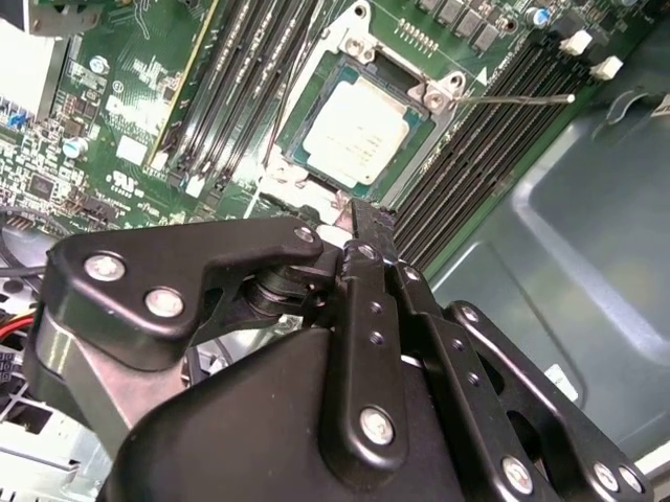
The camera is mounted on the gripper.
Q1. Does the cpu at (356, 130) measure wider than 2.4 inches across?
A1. No

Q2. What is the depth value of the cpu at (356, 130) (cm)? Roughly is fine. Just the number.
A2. 20

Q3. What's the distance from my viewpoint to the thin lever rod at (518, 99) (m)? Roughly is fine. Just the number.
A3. 0.20

